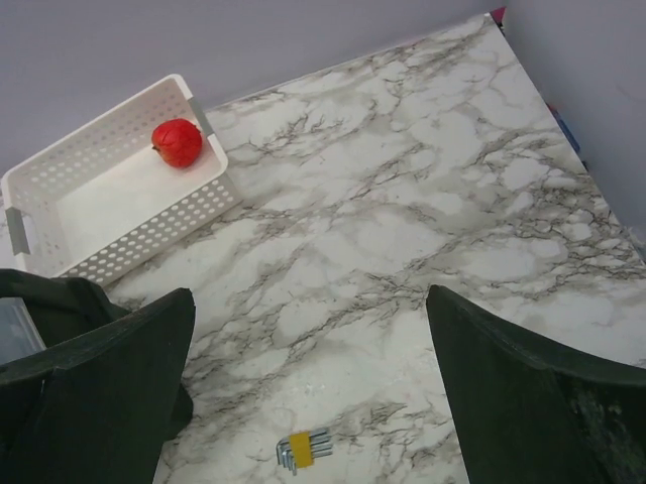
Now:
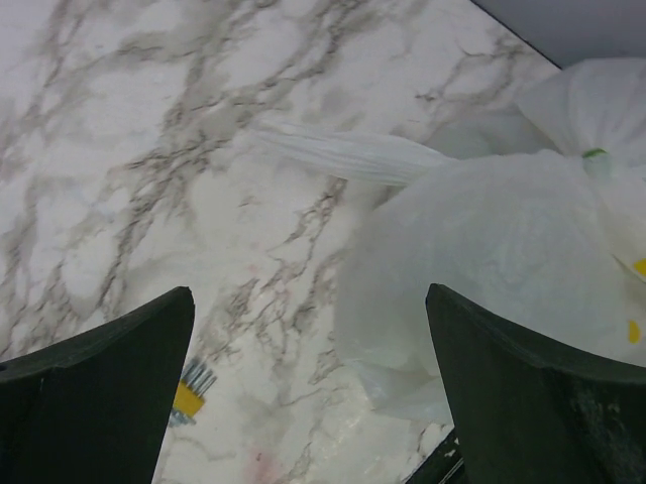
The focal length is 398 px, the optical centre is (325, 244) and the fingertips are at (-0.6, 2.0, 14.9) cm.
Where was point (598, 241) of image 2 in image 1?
out of view
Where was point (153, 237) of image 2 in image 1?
[355, 329]
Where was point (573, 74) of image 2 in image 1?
out of view
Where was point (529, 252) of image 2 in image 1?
out of view
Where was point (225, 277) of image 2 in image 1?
[384, 388]
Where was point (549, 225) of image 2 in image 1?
out of view
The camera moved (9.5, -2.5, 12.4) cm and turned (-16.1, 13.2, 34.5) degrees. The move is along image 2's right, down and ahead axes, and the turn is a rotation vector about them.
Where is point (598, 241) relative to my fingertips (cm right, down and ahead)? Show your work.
Match in image 1: out of view, so can't triangulate
Depth ~ 18.0 cm
Right of the camera ~ 12.5 cm
Down from the camera ~ -0.1 cm
Offset = (right, down, depth) - fingertips = (12.5, -0.1, 18.0) - (-0.6, 2.0, 14.9) = (13.1, -2.1, 3.1) cm
Between the fingers? no
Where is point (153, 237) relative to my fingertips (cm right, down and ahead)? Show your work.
Match in image 1: (355, 329)
Lens distortion: small
Without the rotation = (355, 329) rotated by (16.1, -13.2, -34.5) degrees = (278, 218)
Shift in x = 278 - 153 = 125 px
Pixels from centre = 278 - 325 = -47 px
Depth = (focal length * move right - pixels from centre * move ahead) / shift = (398 * 9.5 - (-47) * 12.4) / 125 = (3781 - (-582.8)) / 125 = 4363.8 / 125 = 34.9 cm
Right of the camera = (x - centre x) * depth / focal length = (153 - 325) * 34.9 / 398 = -15.1 cm
Down from the camera = (y - centre y) * depth / focal length = (237 - 244) * 34.9 / 398 = -0.6 cm
Offset = (right, down, depth) - fingertips = (-15.1, -0.6, 34.9) - (-0.6, 2.0, 14.9) = (-14.5, -2.6, 20.0) cm
Between the fingers? no
